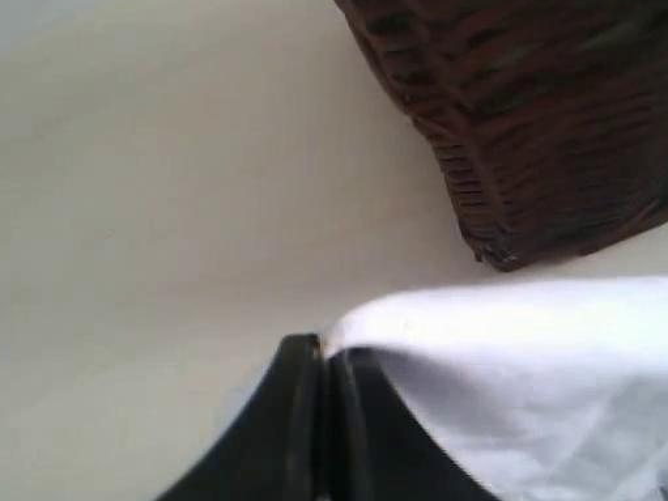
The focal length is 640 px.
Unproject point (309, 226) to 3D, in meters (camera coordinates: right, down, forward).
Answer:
(-0.016, -0.015, 0.416)

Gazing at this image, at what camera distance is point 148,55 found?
497 millimetres

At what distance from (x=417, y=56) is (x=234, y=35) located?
0.345 meters

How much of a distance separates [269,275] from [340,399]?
323 mm

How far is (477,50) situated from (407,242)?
0.771ft

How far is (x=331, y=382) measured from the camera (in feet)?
0.333

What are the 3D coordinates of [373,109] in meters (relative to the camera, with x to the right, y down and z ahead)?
(0.026, -0.095, 0.429)

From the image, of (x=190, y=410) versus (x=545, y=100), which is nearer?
(x=545, y=100)

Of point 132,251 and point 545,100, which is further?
point 132,251

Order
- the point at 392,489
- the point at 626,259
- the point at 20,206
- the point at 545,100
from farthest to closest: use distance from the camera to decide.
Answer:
the point at 20,206, the point at 626,259, the point at 545,100, the point at 392,489

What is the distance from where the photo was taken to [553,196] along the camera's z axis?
270 millimetres

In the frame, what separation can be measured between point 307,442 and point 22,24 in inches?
22.02

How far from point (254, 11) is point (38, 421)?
327 mm

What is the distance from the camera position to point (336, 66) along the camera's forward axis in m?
0.447

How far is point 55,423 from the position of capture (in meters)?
0.424

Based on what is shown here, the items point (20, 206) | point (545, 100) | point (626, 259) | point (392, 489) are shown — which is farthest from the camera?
point (20, 206)

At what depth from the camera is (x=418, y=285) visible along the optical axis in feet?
1.264

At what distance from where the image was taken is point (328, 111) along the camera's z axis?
1.436 ft

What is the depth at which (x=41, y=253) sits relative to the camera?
46.8cm

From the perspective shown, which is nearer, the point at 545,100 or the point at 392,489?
the point at 392,489

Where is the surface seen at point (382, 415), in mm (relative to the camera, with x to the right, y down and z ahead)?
(6, 22, 89)

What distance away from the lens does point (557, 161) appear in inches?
9.38

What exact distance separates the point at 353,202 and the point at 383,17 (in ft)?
0.849
